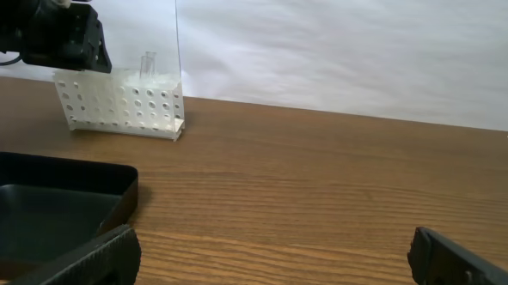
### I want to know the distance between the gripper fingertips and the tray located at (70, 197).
34.2 cm, roughly.

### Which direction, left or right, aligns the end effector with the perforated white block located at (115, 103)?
Left, judging by the image.

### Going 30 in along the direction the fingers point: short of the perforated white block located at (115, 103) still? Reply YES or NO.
NO

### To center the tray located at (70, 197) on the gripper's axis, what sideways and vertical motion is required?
You'd move 24.9 cm to the left and 12.9 cm down.

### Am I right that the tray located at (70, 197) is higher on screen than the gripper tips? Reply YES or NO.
YES.

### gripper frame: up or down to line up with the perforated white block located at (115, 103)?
The gripper should go down.

